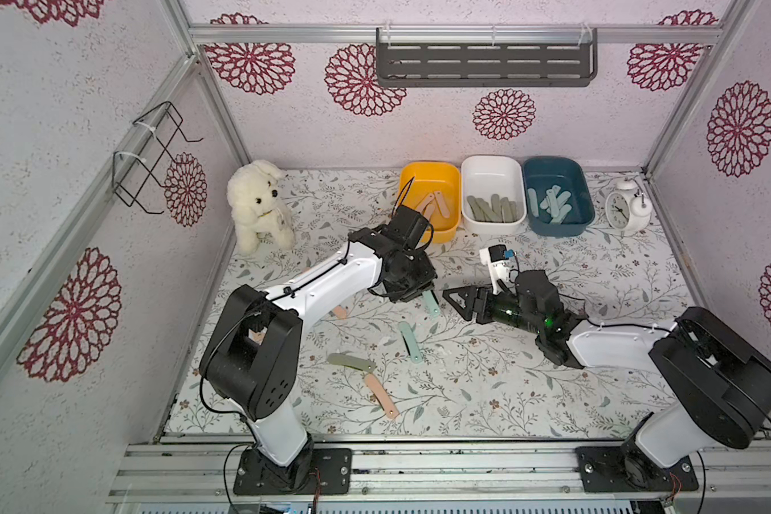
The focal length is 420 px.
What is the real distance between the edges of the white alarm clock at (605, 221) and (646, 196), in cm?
13.5
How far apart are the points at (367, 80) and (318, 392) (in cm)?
72.3
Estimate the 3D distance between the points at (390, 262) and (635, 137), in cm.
89.1
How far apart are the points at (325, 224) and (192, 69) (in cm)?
46.3
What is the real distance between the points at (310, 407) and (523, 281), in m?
0.486
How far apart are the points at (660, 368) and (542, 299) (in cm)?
20.9
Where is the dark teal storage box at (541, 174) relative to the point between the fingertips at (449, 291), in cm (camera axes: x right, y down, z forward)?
27.2, -26.6, 33.4
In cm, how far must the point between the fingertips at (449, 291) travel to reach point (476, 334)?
14.2
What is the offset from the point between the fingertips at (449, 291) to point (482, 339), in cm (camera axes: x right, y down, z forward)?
7.3, 11.6, 6.2
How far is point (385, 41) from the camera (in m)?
0.945
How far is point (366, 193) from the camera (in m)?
1.187
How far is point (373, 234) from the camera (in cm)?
67.5
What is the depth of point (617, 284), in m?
1.001
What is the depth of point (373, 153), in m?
1.235
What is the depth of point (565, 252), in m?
1.061
